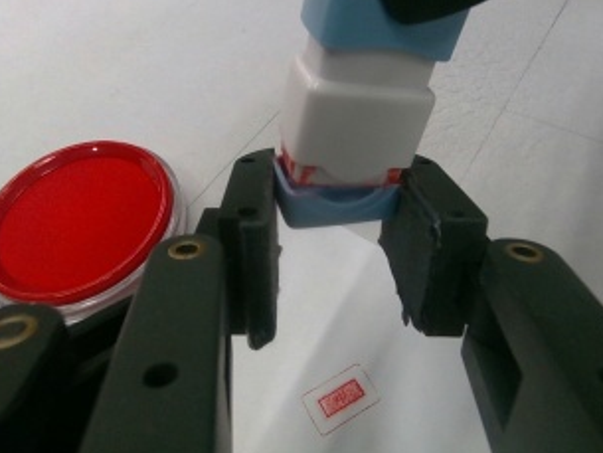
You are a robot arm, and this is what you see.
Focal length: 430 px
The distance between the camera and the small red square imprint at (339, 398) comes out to 13 centimetres.
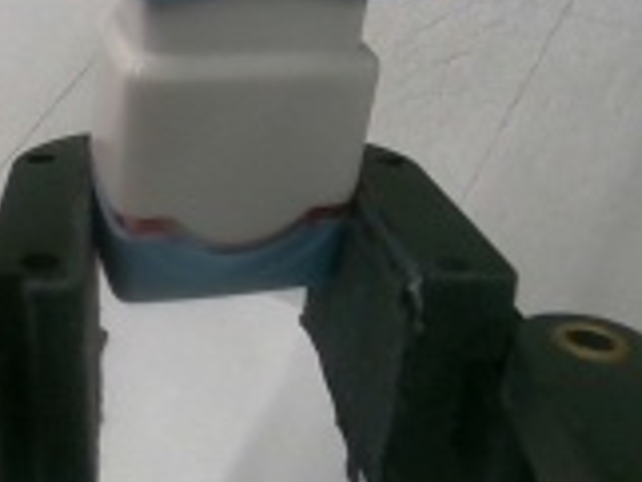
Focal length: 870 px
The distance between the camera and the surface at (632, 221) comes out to 18 centimetres.
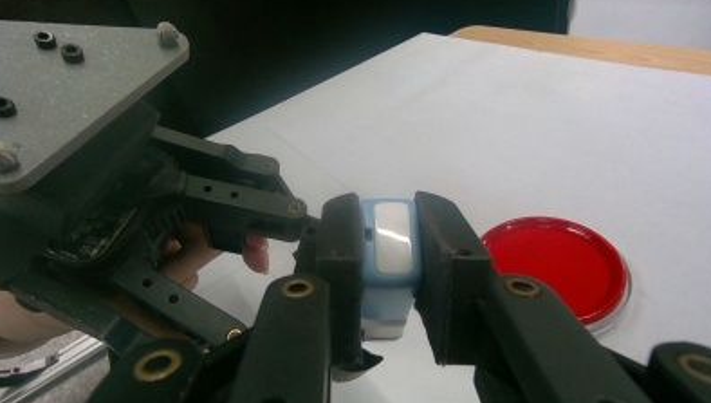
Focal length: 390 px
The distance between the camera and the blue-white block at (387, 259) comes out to 9 centimetres.
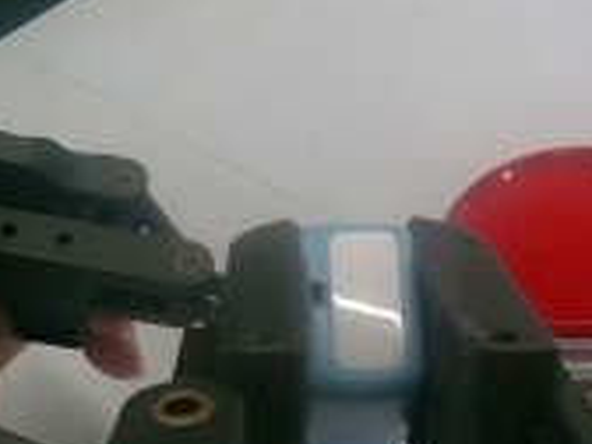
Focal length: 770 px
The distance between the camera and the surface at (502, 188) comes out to 25 centimetres.
